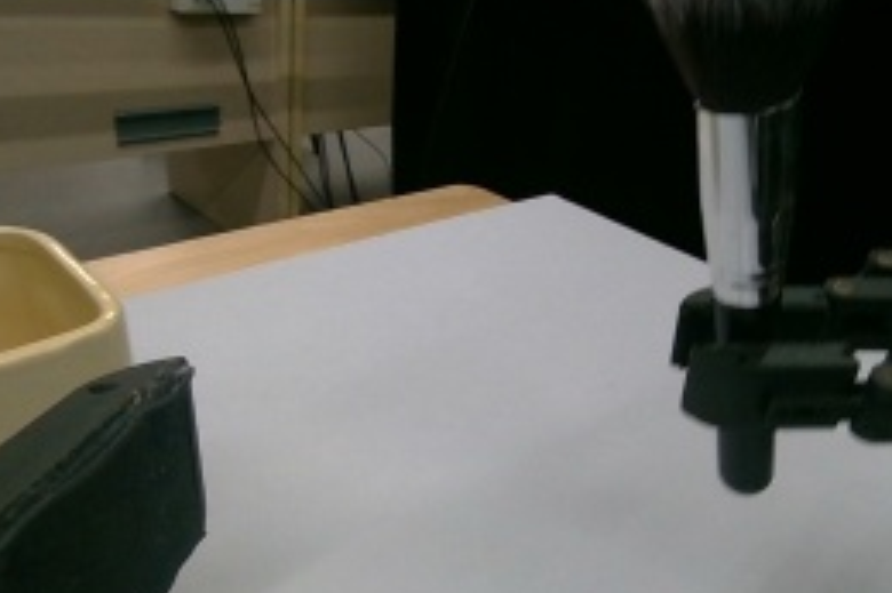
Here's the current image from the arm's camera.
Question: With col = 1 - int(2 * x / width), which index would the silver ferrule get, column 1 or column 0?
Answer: Column 0.

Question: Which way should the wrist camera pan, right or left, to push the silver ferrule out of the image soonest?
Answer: Left.

